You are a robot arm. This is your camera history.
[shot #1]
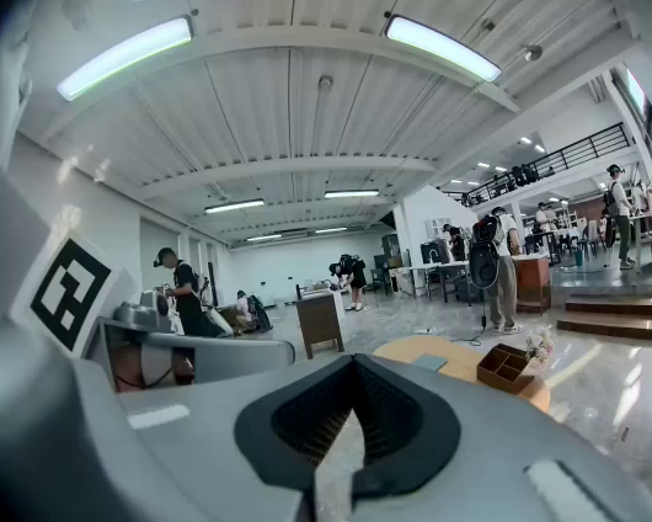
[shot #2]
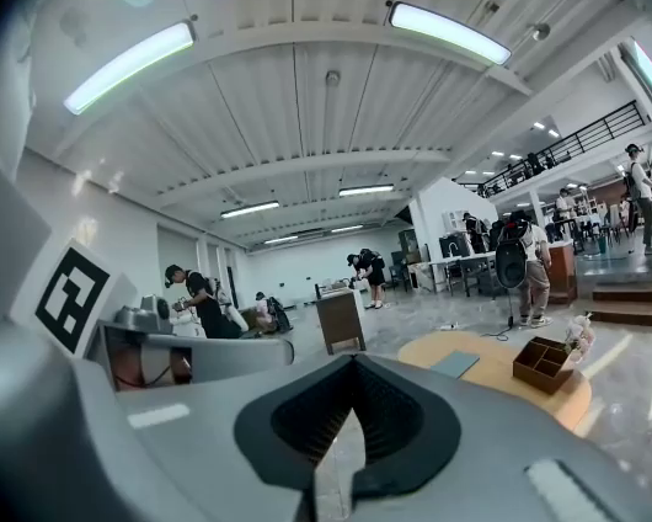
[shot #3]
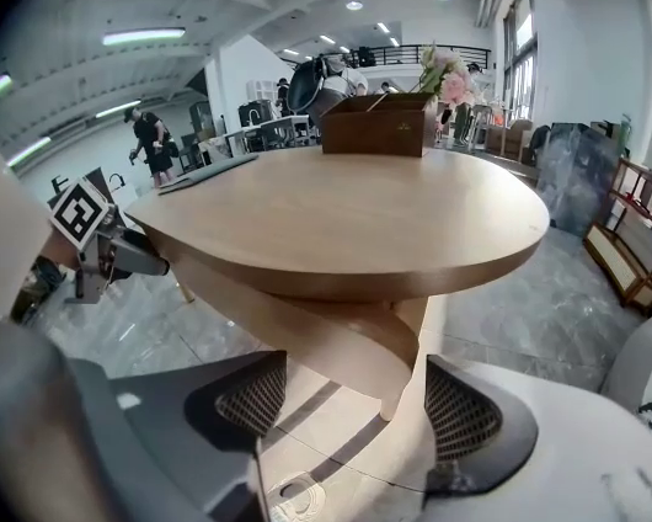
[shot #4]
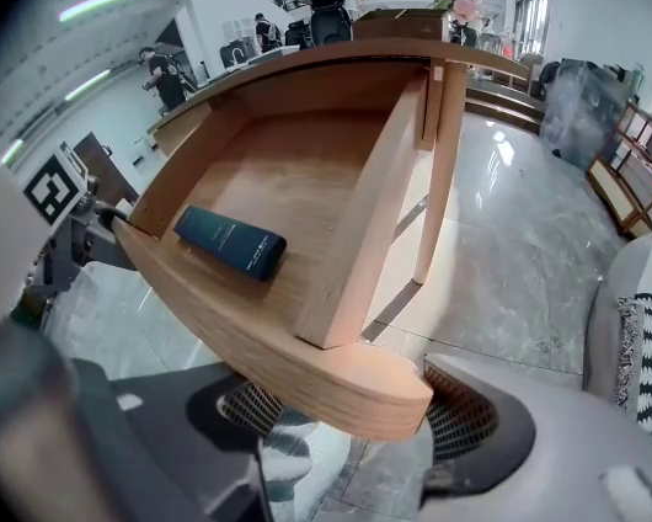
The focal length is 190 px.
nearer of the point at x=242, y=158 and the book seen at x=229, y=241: the book seen at x=229, y=241
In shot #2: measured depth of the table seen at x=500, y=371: 0.49 m
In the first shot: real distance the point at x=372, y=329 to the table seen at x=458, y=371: 2.18 m
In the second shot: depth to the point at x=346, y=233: 5.12 m
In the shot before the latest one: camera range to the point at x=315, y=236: 0.08 m
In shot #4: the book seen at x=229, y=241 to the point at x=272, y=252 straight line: 0.05 m
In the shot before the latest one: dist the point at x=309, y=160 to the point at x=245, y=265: 0.26 m
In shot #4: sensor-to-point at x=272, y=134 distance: 0.26 m
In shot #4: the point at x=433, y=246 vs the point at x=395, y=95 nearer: the point at x=395, y=95
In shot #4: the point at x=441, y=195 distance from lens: 0.25 m
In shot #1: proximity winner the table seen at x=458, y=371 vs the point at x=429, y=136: the table seen at x=458, y=371
